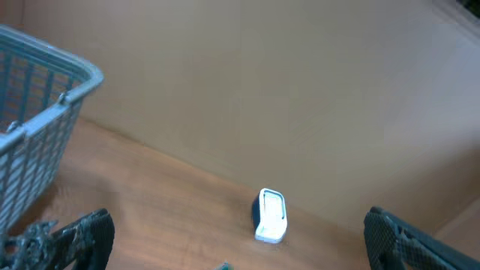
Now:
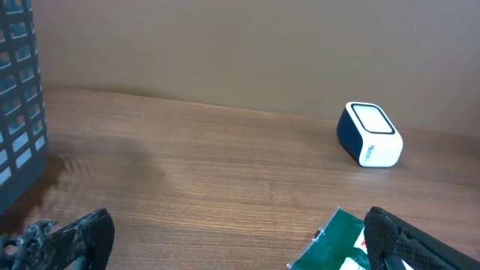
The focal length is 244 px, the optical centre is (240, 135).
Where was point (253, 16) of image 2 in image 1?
[219, 112]
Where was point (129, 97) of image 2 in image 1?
[113, 136]
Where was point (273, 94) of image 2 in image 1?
[219, 163]
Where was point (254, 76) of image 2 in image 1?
[209, 149]
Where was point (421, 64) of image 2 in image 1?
[322, 174]
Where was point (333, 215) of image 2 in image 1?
[219, 266]
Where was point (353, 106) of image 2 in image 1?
[265, 192]
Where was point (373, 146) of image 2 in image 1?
[265, 226]
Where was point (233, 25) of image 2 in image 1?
[204, 114]
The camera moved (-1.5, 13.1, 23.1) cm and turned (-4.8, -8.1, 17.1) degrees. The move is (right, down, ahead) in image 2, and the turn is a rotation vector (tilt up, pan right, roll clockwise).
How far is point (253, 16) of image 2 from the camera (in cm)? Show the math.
Same point in image 1: (219, 112)
Lens distortion: small
Without the rotation = (219, 112) rotated by (4.8, 8.1, -17.1) degrees = (244, 94)
Disparity in y = 94 − 16 = 78 px
Pixels from centre = 94 − 135 = -41 px
Depth = (focal length × move down − pixels from centre × move ahead) ÷ disparity = (244 × 13.1 − (-41) × 23.1) ÷ 78 = (3196.4 − (-947.1)) ÷ 78 = 4143.5 ÷ 78 = 53.1 cm
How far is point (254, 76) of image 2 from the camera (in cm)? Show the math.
Same point in image 1: (209, 149)
Lens distortion: small
Without the rotation = (209, 149) rotated by (4.8, 8.1, -17.1) degrees = (246, 132)
Disparity in y = 132 − 76 = 56 px
Pixels from centre = 132 − 135 = -3 px
Depth = (focal length × move down − pixels from centre × move ahead) ÷ disparity = (244 × 13.1 − (-3) × 23.1) ÷ 56 = (3196.4 − (-69.3)) ÷ 56 = 3265.7 ÷ 56 = 58.3 cm
